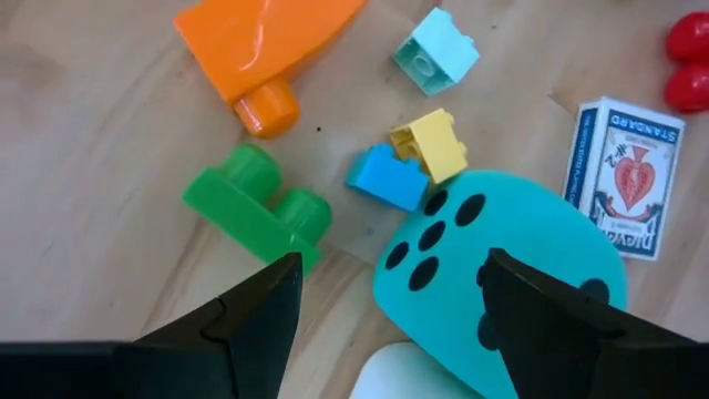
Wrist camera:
Prompt: When pixel columns are numbered from the left, which object has the smaller column index, the green block seen at 257,207 or the blue block seen at 387,176?
Response: the green block

Prompt: For a vector drawn from the yellow block seen at 430,141 to the green block seen at 257,207 in image coordinates, does its horizontal component point right or left?
Response: left

Prompt: If the robot collected items in top-down order as shown in the photo, which of the yellow block seen at 430,141 or the pale teal block seen at 437,50 would be collected later?
Response: the yellow block

